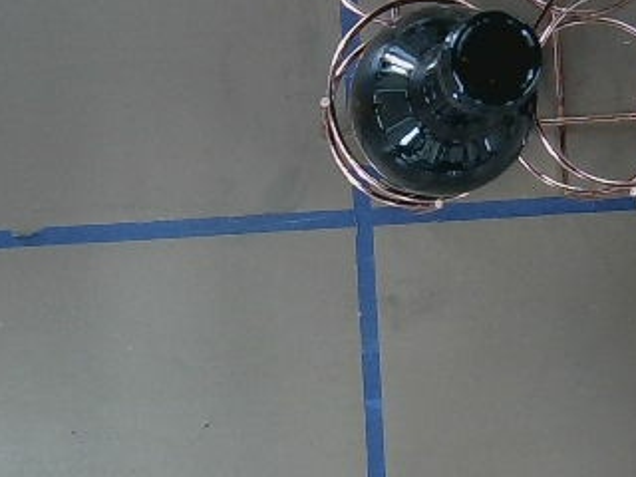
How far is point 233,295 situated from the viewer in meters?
0.511

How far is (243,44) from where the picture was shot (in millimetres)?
511

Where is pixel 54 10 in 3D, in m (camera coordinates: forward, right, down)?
(0.512, -0.140, -0.121)

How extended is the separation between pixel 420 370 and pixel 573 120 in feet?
0.536

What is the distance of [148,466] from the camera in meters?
0.512

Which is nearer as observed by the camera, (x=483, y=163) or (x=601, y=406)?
(x=483, y=163)

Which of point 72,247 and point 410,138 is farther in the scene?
point 72,247

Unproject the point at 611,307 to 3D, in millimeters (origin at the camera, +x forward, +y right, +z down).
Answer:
(509, 166, 39)

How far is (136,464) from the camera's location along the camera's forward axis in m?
0.512

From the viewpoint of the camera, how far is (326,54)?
511 mm

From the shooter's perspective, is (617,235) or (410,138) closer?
(410,138)

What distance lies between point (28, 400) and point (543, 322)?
0.289 metres

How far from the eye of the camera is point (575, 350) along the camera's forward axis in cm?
50.9

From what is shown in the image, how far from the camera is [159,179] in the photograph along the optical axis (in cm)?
51.2

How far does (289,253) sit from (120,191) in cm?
9.7

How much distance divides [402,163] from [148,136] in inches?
8.25

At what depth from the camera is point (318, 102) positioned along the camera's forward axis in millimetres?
510

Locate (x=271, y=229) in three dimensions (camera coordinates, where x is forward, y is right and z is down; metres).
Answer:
(0.511, -0.025, -0.005)

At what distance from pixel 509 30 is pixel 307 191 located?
0.878 feet

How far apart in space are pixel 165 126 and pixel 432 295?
0.173m

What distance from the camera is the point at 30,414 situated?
0.513 m
